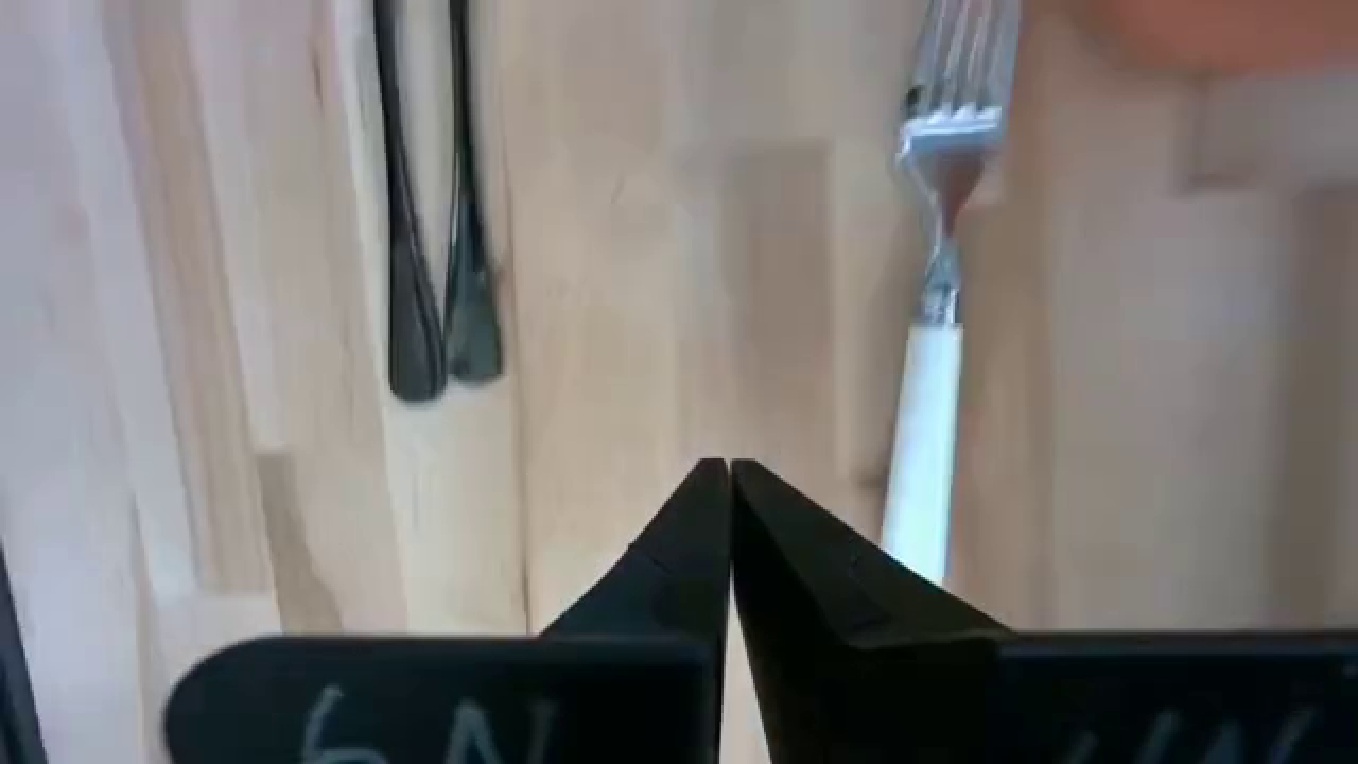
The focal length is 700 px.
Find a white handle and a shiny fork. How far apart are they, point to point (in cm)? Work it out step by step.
White handle: pixel (926, 414), depth ≈ 18.5 cm
Shiny fork: pixel (968, 39), depth ≈ 17.1 cm
Offset across the image ≈ 9.5 cm
Depth offset = 18.5 - 17.1 = 1.4 cm
Straight-line distance = √(offset across the image² + depth offset²) = √(9.5² + 1.4²) = 9.6 cm
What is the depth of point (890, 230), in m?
0.183
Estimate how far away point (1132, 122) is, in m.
0.169
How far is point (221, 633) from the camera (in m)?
0.232
